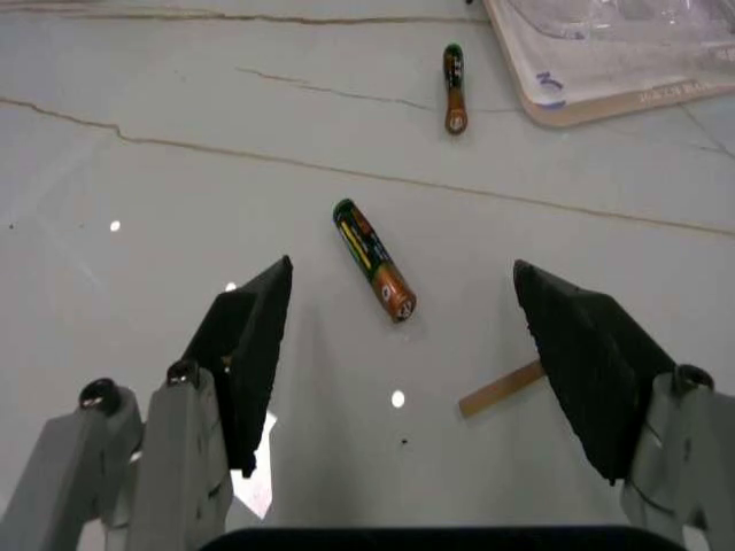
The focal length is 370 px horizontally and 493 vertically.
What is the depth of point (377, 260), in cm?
12.9
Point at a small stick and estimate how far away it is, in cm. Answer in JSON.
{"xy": [521, 378], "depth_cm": 11.5}
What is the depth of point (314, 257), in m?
0.146
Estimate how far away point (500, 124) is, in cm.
16.9
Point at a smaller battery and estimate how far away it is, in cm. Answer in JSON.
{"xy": [396, 297], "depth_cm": 12.3}
